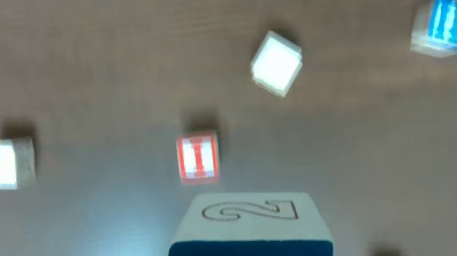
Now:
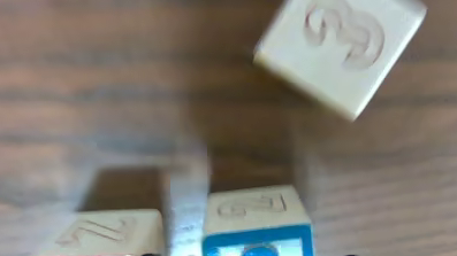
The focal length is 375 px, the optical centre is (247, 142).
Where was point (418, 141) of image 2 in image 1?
[318, 103]
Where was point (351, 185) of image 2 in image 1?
[293, 122]
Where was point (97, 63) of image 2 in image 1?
[194, 79]
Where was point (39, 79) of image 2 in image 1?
[173, 86]
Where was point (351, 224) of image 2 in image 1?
[295, 139]
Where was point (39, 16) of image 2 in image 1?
[174, 63]
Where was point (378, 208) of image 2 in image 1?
[305, 131]
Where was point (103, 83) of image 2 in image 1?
[196, 86]
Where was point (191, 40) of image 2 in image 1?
[228, 69]
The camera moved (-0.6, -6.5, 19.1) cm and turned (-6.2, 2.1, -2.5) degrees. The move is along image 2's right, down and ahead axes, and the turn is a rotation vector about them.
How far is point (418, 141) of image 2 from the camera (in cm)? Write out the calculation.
Same point in image 1: (318, 103)
Lens distortion: small
Without the rotation = (318, 103) rotated by (6.2, -2.1, 2.5) degrees = (307, 65)
Disparity in x = 307 - 418 = -111 px
Pixels from centre = 307 - 247 = 60 px
Depth = (focal length * move right - pixels from centre * move ahead) / disparity = (375 * (-0.6) - 60 * 19.1) / (-111) = (-225 - 1146) / (-111) = -1371 / (-111) = 12.4 cm
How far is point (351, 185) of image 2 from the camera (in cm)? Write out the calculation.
Same point in image 1: (293, 122)
Lens distortion: small
Without the rotation = (293, 122) rotated by (6.2, -2.1, 2.5) degrees = (281, 83)
Disparity in y = 83 - 185 = -102 px
Pixels from centre = 83 - 142 = -59 px
Depth = (focal length * move down - pixels from centre * move ahead) / disparity = (375 * (-6.5) - (-59) * 19.1) / (-102) = (-2437.5 - (-1126.9)) / (-102) = -1310.6 / (-102) = 12.8 cm
